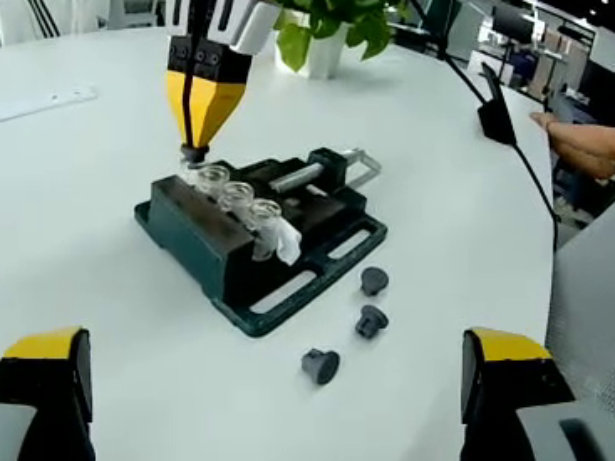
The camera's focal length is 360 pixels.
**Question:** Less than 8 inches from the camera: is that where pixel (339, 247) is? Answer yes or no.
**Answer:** No

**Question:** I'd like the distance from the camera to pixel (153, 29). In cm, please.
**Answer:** 94.5 centimetres

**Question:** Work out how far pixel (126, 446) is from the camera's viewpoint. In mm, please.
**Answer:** 120 millimetres

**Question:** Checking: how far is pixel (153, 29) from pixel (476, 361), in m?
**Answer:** 1.229 metres

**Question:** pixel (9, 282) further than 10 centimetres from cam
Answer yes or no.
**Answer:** Yes

